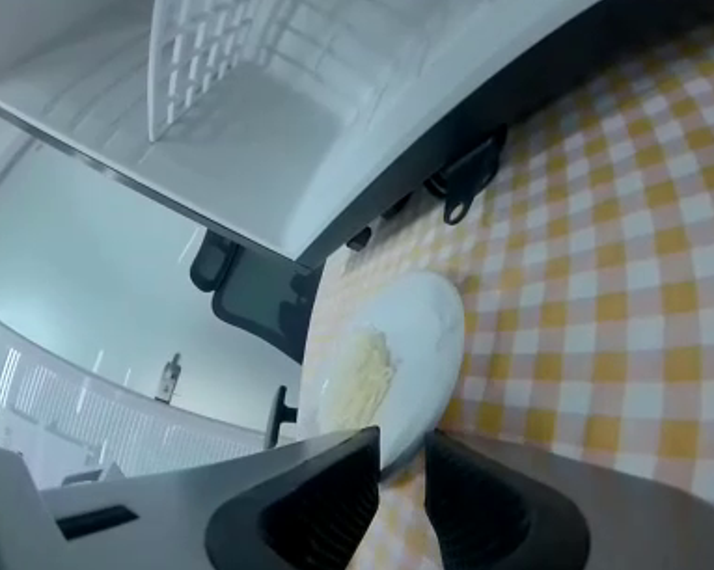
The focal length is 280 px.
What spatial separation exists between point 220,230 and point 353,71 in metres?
0.23

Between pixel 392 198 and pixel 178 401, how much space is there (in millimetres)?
1338

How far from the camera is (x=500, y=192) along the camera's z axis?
137mm

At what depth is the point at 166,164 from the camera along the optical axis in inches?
9.08

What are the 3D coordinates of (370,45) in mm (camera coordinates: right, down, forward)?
(5, -260, 255)

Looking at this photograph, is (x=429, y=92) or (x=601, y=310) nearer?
(x=601, y=310)

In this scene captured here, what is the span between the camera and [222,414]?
1164 mm

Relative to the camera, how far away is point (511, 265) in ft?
0.37

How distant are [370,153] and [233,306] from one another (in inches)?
42.40

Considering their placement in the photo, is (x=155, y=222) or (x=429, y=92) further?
(x=155, y=222)

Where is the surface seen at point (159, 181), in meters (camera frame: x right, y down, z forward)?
(-0.178, -0.091, 0.225)

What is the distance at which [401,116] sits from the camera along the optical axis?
141mm

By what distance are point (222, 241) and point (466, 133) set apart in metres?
1.11

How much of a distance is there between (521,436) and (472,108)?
0.14 meters

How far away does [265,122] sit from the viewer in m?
0.29

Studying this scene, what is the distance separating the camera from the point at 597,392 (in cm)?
6.2

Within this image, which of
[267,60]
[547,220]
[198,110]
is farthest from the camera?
[267,60]

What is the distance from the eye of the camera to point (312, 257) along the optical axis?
0.28m

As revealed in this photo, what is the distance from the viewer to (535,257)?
0.336 ft

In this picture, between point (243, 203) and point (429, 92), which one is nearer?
point (429, 92)

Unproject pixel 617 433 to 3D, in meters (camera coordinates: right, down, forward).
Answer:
(0.071, 0.042, 0.052)

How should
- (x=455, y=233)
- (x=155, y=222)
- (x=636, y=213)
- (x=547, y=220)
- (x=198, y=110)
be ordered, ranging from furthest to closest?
(x=155, y=222) > (x=198, y=110) > (x=455, y=233) > (x=547, y=220) > (x=636, y=213)

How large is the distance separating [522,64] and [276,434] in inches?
35.23
